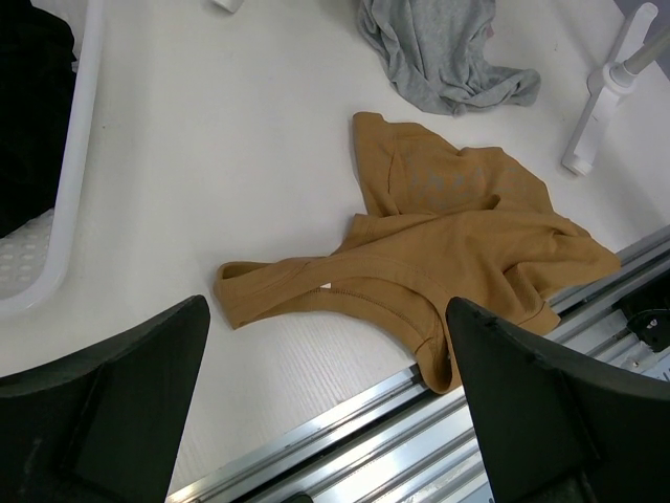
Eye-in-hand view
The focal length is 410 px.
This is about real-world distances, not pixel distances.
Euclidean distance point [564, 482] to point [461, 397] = 35.4 cm.
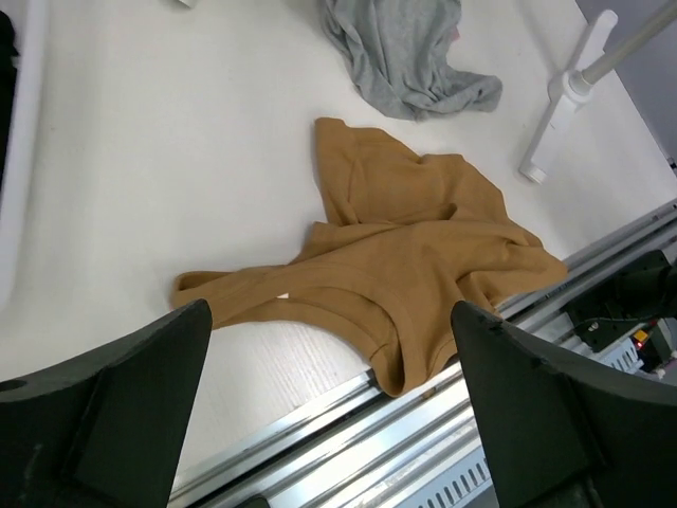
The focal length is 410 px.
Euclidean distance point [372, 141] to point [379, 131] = 1.6 cm.
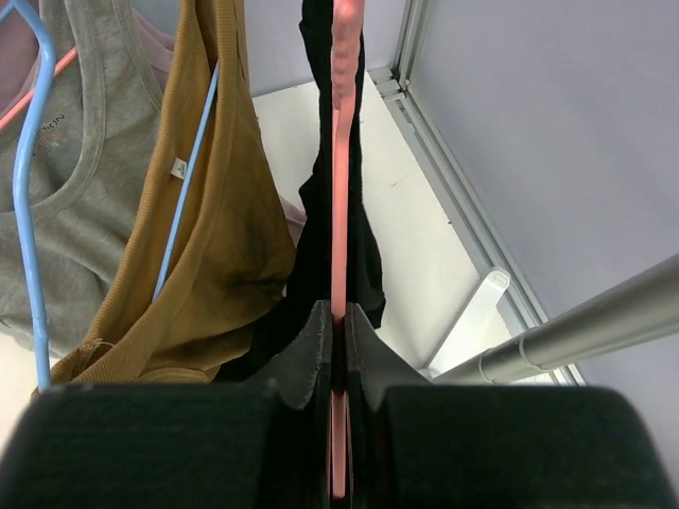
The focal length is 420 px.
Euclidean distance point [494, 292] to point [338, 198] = 44.5 cm.
